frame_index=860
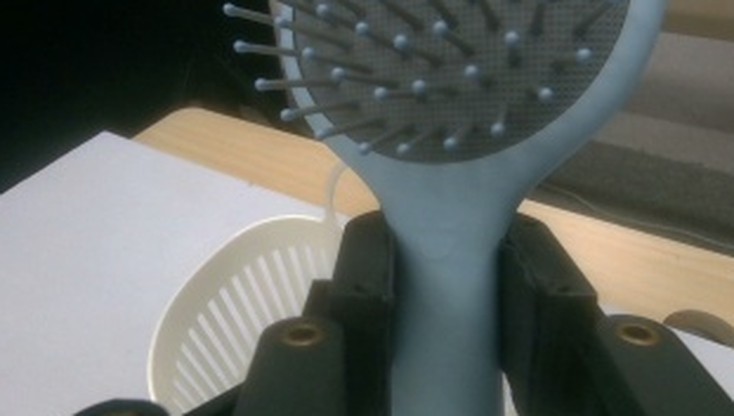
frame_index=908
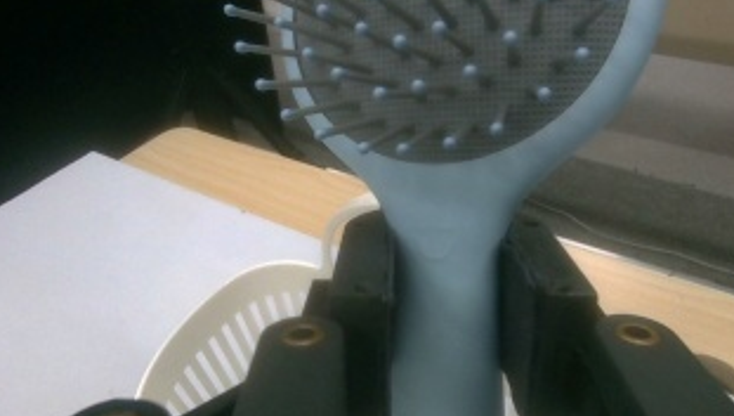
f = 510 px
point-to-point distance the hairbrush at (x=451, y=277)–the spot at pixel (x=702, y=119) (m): 1.91
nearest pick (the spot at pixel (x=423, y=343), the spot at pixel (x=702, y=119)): spot at pixel (x=423, y=343)
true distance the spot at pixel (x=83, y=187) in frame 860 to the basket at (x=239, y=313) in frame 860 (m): 0.29
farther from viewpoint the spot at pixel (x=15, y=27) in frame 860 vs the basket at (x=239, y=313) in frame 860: spot at pixel (x=15, y=27) in frame 860
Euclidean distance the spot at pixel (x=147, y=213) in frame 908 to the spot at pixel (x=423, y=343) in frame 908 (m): 0.40
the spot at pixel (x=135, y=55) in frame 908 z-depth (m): 1.27
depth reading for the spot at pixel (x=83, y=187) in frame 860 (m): 0.47
